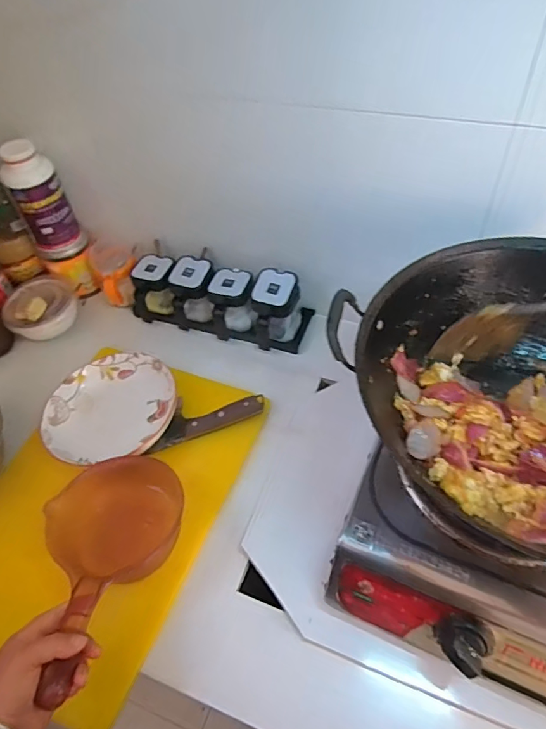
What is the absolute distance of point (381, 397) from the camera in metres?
0.491

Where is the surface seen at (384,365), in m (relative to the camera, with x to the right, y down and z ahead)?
(0.120, 0.001, 0.521)

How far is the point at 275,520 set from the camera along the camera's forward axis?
0.658 m

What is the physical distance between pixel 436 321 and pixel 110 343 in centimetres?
58.9

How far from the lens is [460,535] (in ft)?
1.675

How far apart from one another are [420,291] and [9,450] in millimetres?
656

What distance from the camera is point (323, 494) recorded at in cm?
67.9

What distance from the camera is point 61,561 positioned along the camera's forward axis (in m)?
0.623

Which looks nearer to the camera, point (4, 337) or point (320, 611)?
point (320, 611)

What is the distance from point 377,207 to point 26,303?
650 millimetres

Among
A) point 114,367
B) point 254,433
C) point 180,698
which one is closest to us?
point 254,433

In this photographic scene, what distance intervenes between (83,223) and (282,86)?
0.443m

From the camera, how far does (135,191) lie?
89.3 centimetres

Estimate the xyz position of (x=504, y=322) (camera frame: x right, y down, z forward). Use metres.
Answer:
(0.260, -0.047, 0.543)

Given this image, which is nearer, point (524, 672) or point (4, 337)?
point (524, 672)

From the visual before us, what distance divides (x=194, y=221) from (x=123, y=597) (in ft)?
1.978

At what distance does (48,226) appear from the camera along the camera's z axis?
83.6 cm

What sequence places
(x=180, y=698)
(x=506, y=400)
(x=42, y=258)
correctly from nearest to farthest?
1. (x=506, y=400)
2. (x=42, y=258)
3. (x=180, y=698)

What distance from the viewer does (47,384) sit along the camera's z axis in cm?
83.1

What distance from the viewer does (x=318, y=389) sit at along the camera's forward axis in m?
0.783

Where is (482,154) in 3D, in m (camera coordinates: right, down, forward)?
(0.349, -0.348, 0.804)

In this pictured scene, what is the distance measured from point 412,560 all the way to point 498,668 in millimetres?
129

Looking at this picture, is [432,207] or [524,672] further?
[432,207]
